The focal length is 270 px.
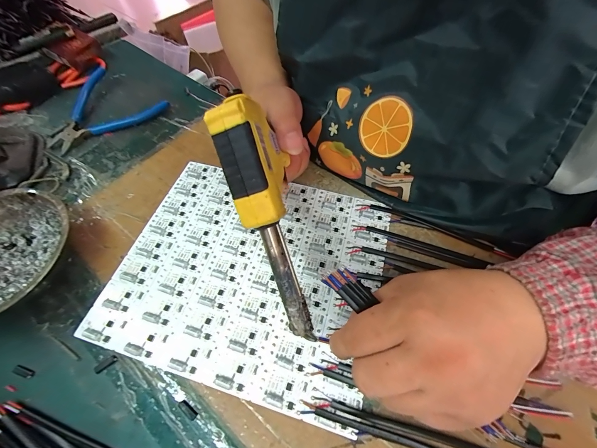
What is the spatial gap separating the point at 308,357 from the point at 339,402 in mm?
37

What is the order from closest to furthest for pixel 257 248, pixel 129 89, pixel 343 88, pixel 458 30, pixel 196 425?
pixel 458 30 → pixel 196 425 → pixel 343 88 → pixel 257 248 → pixel 129 89

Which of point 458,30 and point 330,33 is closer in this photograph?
point 458,30

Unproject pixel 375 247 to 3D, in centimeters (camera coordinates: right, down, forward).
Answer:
(7.5, 2.3, 26.0)

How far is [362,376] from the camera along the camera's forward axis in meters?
0.158

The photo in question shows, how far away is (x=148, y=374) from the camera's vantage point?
213mm

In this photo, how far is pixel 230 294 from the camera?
239 mm

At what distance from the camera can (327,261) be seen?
0.253m

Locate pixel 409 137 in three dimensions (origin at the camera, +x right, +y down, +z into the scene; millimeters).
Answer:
(83, -64, 199)

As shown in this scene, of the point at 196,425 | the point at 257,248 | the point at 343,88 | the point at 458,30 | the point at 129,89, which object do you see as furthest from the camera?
the point at 129,89

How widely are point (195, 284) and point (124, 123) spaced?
25.4 cm

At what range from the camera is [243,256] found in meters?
0.256

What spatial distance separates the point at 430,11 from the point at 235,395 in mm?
292

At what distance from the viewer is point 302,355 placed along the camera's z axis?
21.4 centimetres

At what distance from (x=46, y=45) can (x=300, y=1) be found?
0.403 meters

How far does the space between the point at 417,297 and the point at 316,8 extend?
0.222 m

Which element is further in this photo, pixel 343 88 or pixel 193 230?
pixel 193 230

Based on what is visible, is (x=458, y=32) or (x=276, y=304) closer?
(x=458, y=32)

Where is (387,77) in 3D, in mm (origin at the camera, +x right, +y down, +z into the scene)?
(68, -111, 203)

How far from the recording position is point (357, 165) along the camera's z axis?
0.819 ft

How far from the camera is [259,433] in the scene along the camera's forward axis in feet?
0.623

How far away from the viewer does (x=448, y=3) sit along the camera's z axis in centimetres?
15.4
